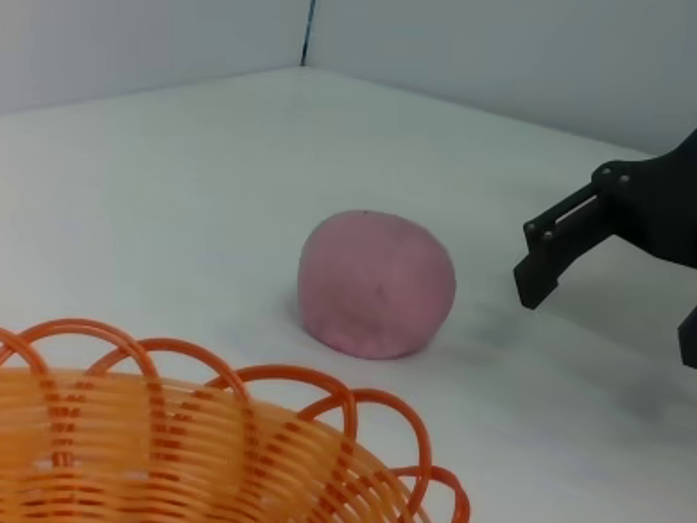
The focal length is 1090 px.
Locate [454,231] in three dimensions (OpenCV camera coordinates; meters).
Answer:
(0.056, -0.016, 0.581)

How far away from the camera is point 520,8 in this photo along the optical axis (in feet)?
2.71

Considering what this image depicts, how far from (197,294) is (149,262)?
3.5 cm

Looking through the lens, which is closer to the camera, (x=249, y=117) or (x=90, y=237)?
(x=90, y=237)

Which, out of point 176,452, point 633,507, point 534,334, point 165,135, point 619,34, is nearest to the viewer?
point 176,452

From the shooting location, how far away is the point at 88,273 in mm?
455

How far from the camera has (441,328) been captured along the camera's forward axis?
0.47m

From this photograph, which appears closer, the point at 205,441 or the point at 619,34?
the point at 205,441

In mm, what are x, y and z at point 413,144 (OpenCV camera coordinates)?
(43, -79, 731)

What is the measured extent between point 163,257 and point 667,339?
0.23m

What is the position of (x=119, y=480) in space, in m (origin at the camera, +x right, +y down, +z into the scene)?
(-0.062, 0.059, 0.294)

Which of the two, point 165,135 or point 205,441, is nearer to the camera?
point 205,441

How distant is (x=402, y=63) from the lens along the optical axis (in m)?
0.88

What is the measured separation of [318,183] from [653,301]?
193 mm

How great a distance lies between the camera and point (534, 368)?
450mm

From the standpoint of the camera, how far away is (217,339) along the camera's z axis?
41.9 centimetres

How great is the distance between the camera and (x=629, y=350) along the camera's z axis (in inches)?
19.02

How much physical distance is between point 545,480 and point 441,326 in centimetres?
10.7

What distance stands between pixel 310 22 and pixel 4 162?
388 millimetres

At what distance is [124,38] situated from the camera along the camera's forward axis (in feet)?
2.26

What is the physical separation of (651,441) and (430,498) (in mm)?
106

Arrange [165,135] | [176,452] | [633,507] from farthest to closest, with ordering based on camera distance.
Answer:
[165,135] → [633,507] → [176,452]

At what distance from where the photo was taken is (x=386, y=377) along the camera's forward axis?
1.367 feet
